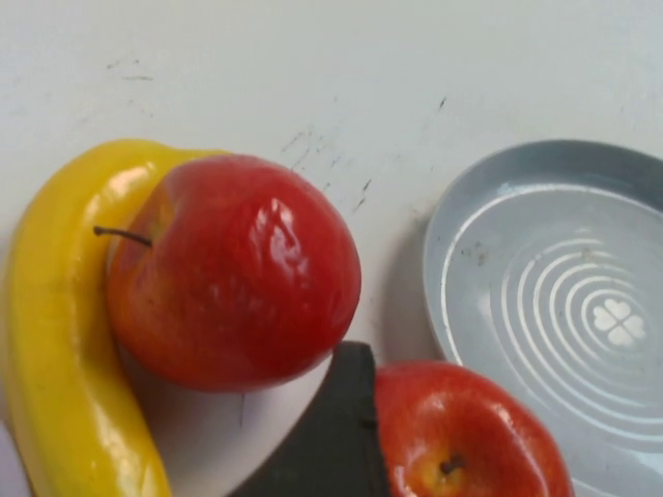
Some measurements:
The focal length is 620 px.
The distance between the lens and point 456,42 is 345 mm.
Point 470,431 and point 290,165 are 159 mm apart.
In this image, point 290,165 is behind point 470,431 by roughly 122 mm.
